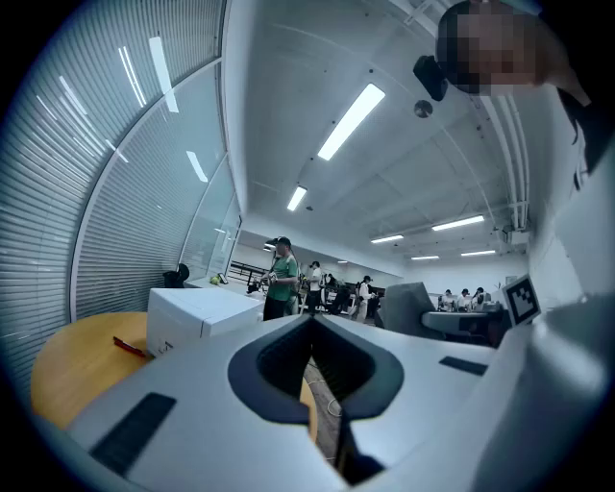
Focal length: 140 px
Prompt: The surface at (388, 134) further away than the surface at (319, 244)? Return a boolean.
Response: False

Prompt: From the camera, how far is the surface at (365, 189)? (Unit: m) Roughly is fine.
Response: 3.4 meters

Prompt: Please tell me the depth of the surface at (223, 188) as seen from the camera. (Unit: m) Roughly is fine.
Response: 1.9 meters

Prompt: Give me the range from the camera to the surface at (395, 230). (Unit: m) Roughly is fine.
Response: 5.1 meters

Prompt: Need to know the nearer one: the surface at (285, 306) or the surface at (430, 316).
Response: The surface at (430, 316)

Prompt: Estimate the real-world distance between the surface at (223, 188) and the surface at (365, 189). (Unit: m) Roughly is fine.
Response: 3.2 meters

